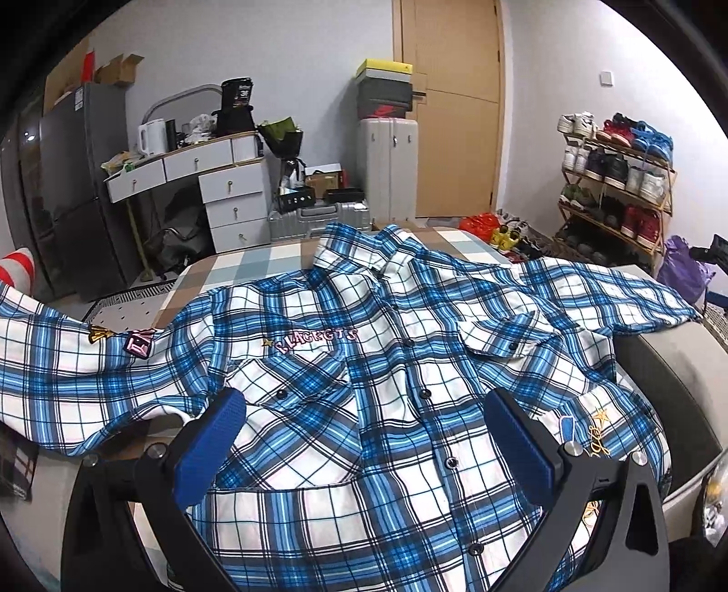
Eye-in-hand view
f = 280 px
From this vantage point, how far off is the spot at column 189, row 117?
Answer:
Looks like 42.9 inches.
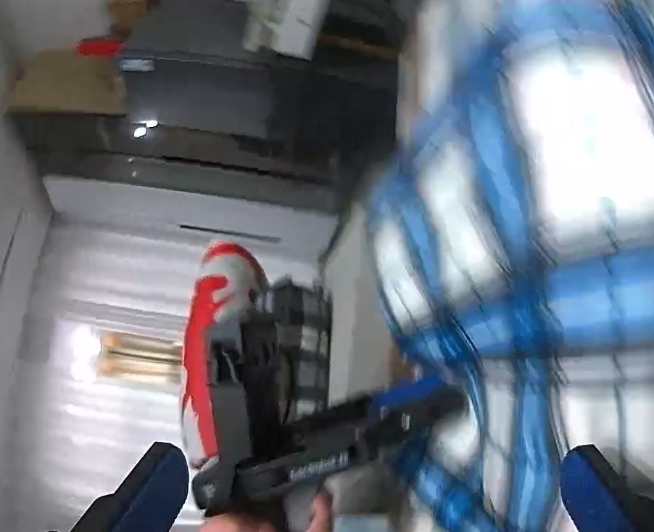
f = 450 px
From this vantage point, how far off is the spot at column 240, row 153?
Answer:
Looks like 86.0 inches.
